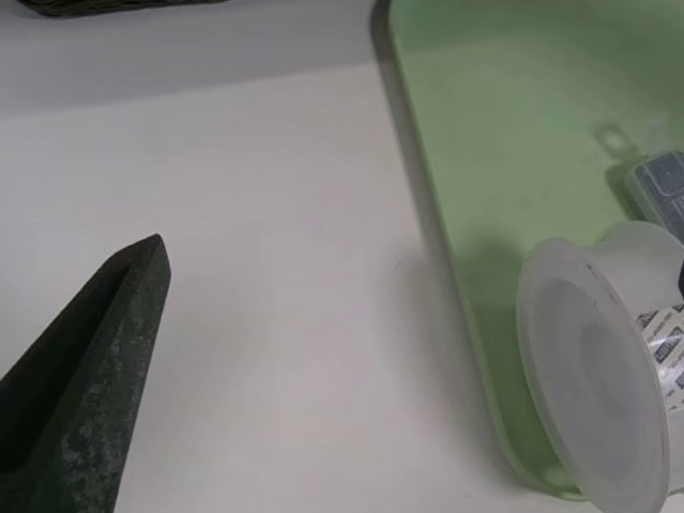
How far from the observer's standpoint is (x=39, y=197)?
31.5 cm

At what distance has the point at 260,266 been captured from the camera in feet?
1.021

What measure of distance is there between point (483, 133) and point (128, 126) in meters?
0.169

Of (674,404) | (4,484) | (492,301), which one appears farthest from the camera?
(492,301)

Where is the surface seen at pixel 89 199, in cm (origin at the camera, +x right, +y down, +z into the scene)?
(-11.3, -2.5, 31.6)

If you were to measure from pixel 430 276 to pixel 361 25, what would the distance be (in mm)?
137

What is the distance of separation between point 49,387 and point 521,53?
0.322 metres

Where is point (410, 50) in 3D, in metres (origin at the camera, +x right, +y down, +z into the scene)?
(0.035, -0.104, 0.351)

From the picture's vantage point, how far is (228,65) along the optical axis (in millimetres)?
343

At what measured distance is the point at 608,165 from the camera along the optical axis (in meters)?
0.338

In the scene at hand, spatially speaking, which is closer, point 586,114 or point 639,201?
point 639,201

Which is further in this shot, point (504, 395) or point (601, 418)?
point (504, 395)

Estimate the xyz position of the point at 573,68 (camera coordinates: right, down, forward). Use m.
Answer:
(0.120, -0.097, 0.355)

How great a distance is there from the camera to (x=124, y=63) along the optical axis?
0.340 metres

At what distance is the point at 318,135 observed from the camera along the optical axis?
33.4cm

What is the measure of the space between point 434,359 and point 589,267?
0.099 metres

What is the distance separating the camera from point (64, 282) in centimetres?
30.3

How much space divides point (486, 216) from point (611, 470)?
0.427 feet

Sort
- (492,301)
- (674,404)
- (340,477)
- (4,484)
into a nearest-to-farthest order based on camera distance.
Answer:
(4,484), (674,404), (340,477), (492,301)

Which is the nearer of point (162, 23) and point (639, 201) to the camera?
point (639, 201)

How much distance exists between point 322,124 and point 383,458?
158mm

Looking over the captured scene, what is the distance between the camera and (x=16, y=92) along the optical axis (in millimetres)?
331

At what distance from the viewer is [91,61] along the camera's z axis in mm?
339
